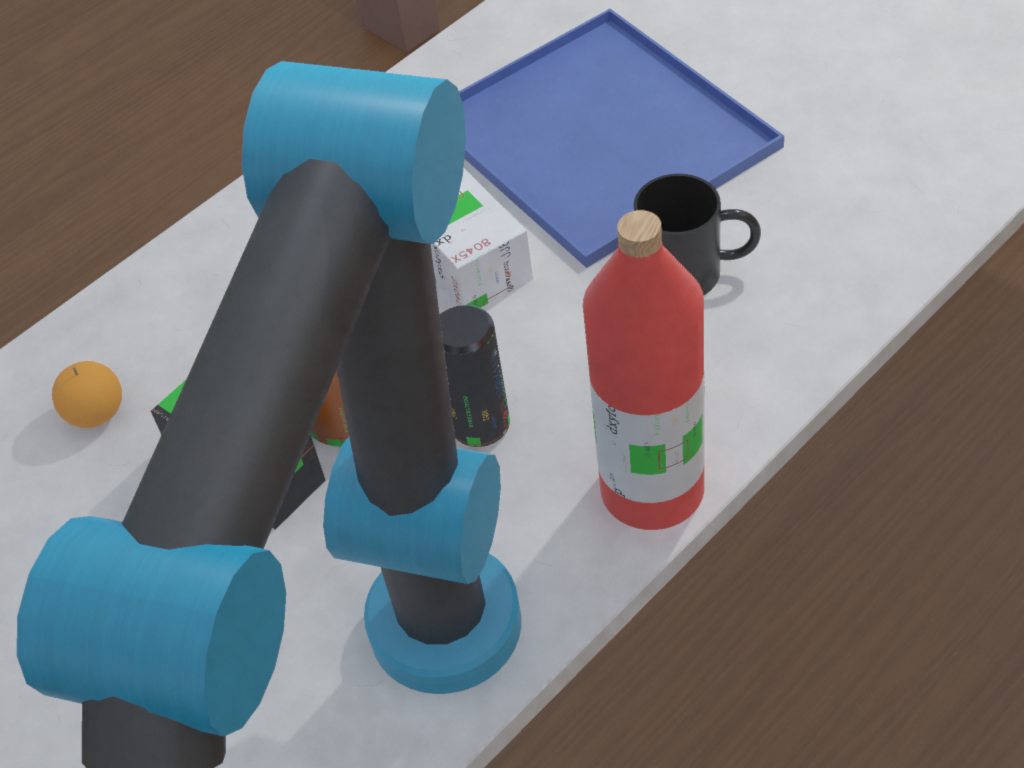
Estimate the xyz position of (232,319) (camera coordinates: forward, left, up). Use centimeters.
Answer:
(80.2, 14.7, 3.4)

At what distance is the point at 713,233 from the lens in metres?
1.36

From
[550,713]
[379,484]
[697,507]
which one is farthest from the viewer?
[550,713]

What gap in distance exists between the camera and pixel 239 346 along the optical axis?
79.2 centimetres

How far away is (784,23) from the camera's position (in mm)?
1651

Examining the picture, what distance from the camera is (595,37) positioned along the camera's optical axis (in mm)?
1663

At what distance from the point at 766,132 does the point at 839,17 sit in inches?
8.15

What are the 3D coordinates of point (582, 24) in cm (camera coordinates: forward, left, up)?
(166.0, -7.7, 39.2)

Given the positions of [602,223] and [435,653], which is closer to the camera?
[435,653]

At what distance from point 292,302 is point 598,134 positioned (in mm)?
817

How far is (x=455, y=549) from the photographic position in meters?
1.03

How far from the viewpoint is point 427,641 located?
1.17m

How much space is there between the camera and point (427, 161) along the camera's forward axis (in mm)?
843

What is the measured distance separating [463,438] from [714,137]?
447 millimetres

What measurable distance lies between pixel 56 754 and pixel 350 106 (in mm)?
621

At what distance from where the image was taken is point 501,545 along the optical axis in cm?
126.3

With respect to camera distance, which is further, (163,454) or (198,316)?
(198,316)
